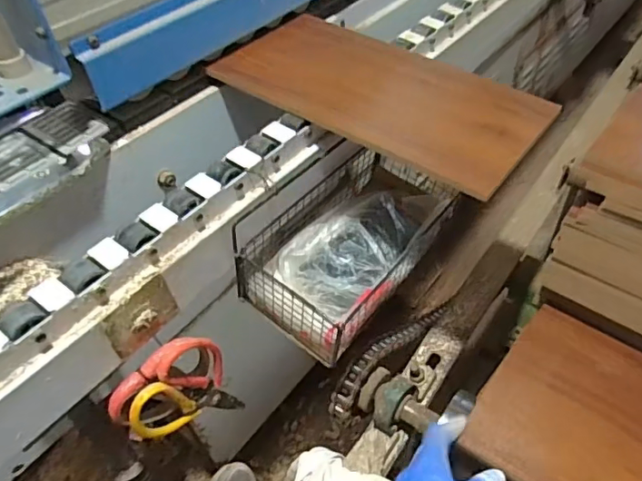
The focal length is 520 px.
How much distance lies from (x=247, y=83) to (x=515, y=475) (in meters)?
0.485

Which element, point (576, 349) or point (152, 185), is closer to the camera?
point (576, 349)

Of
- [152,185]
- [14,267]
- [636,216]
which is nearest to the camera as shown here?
[636,216]

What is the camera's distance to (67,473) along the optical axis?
4.120 feet

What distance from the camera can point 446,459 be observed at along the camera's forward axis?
451mm

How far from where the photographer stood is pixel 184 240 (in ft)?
1.579

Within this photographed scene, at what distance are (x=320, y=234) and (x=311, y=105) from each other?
15.1cm

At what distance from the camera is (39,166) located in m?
0.524

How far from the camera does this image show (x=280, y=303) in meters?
0.547

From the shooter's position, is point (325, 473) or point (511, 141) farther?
point (325, 473)

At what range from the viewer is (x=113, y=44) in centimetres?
51.9

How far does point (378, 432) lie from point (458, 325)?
18.7cm

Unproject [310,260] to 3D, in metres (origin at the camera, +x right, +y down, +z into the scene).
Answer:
(-0.010, 0.022, 0.597)

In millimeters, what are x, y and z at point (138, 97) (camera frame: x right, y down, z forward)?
(-184, -147, 564)

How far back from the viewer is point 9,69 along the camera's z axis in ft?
1.652

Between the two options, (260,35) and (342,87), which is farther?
(260,35)

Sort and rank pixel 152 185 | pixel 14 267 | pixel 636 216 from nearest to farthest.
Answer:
pixel 636 216, pixel 14 267, pixel 152 185

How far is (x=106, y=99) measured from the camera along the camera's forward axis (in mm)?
530

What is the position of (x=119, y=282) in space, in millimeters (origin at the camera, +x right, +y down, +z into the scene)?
(-160, 34, 446)

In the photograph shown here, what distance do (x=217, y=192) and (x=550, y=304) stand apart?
413 mm

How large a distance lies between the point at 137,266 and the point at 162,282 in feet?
0.100

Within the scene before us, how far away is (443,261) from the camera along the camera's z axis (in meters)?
1.500

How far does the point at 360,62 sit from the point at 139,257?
319 millimetres
